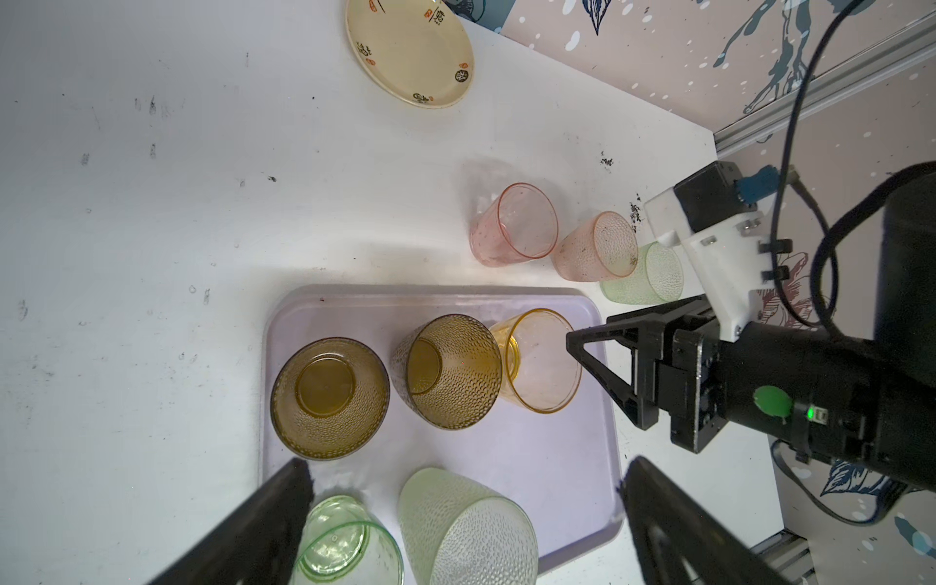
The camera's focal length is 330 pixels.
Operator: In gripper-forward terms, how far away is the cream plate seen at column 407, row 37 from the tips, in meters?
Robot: approximately 0.407 m
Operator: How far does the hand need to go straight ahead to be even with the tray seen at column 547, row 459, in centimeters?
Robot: approximately 18.7 cm
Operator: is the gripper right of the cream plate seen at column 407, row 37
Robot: yep
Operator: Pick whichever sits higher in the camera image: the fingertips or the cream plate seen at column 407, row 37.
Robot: the cream plate seen at column 407, row 37
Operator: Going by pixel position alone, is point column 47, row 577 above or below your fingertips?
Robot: below
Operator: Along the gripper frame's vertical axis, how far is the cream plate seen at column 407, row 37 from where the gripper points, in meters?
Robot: up: 0.158 m
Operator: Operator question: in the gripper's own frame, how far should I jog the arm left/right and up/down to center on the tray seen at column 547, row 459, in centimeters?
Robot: right: 9.3 cm / down: 24.5 cm
